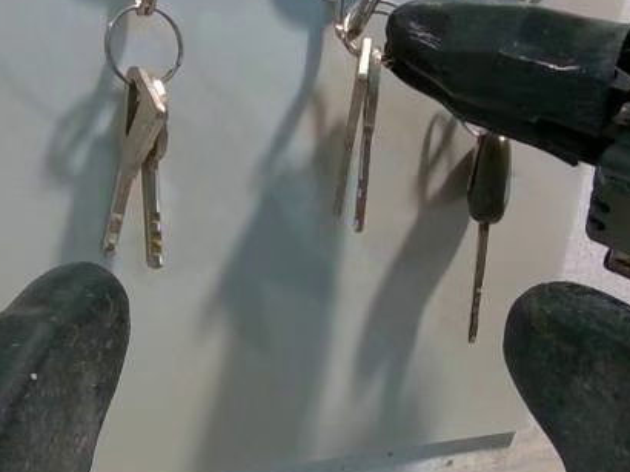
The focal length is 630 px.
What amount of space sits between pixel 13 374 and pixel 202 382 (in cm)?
15.8

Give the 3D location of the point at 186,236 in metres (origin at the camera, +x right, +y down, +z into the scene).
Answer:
(-0.041, 0.000, 0.199)

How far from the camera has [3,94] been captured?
16.8 centimetres

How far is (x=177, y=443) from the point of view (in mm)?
221

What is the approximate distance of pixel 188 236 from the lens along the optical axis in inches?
7.85

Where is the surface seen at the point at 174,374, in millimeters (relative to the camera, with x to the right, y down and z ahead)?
(-48, 47, 211)

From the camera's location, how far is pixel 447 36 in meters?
0.17

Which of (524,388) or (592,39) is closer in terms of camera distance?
(524,388)

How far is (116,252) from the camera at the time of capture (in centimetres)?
19.2

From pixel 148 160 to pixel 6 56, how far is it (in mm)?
47

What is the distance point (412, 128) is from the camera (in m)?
0.22

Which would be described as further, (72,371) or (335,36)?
(335,36)

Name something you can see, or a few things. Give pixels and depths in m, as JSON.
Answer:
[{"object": "dark-headed key", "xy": [484, 226], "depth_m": 0.229}]

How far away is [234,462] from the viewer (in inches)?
9.18

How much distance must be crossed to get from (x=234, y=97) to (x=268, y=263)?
0.06 m

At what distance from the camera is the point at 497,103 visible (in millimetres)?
164

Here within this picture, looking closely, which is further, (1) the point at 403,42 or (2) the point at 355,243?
(2) the point at 355,243

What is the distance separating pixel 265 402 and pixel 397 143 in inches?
4.11
